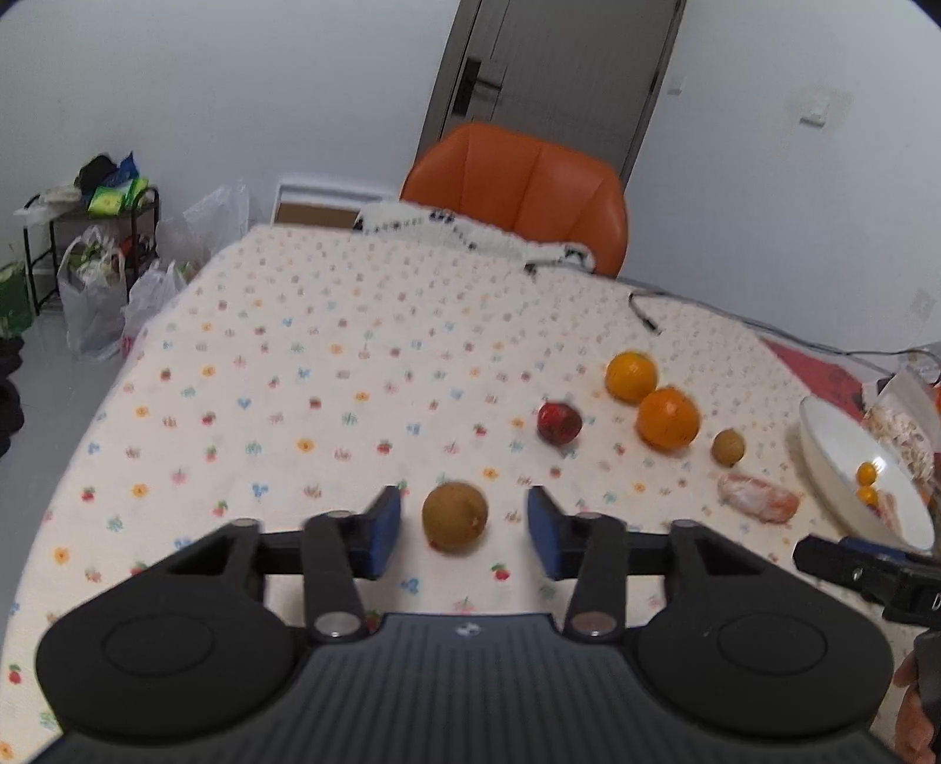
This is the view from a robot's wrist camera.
<question>If a scanner moves across this frame right to left, which of the dark red fruit located at x=557, y=420 or the brown round fruit located at x=730, y=444 gets scanned earlier?</question>
<answer>the brown round fruit</answer>
<question>If the white plate located at x=834, y=444 were nudged toward the picture's centre line, which way would it travel, left or right?</question>
<answer>left</answer>
<question>Excluding the object nearer the right edge of the view, which one remains, the brown round fruit located at x=730, y=444 or the dark red fruit located at x=557, y=420?</question>
<answer>the dark red fruit</answer>
<question>Looking from the bottom of the picture upward, is the yellowish fruit located at x=632, y=372 seen later than the brown-green fruit located at x=456, y=508?</question>
<answer>yes</answer>
